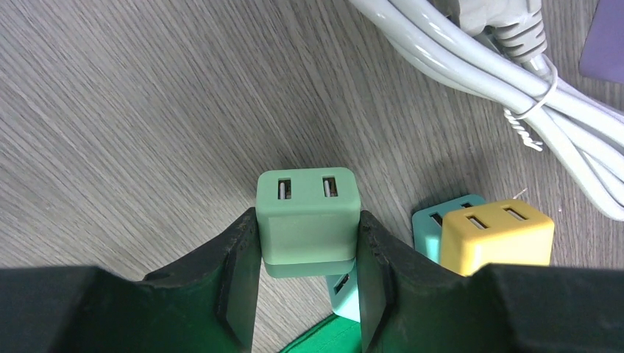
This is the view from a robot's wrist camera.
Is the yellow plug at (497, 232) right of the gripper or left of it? Right.
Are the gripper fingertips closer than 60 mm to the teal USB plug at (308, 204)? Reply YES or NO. YES.
